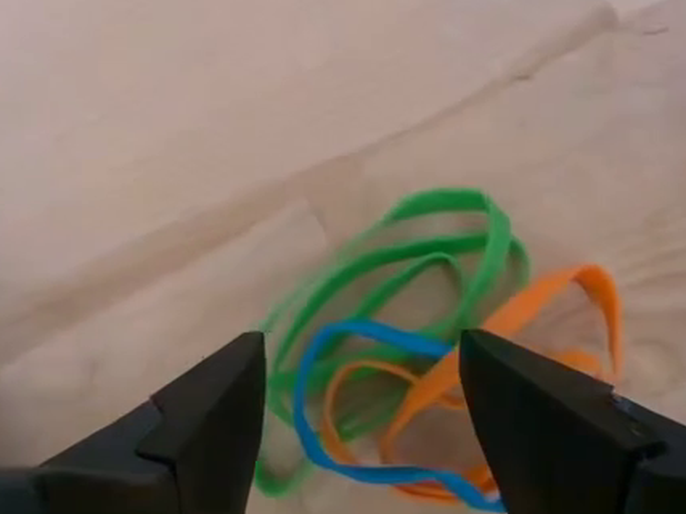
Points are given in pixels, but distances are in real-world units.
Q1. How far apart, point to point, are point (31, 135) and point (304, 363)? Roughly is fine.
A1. 10 cm.

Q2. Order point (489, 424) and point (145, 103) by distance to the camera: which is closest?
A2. Point (489, 424).

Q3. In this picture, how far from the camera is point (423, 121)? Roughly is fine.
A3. 14 cm.

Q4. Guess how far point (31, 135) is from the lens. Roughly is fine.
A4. 14 cm.

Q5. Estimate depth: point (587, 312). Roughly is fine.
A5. 14 cm.

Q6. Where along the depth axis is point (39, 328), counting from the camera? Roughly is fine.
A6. 14 cm.

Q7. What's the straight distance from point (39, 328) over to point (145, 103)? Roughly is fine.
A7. 7 cm.

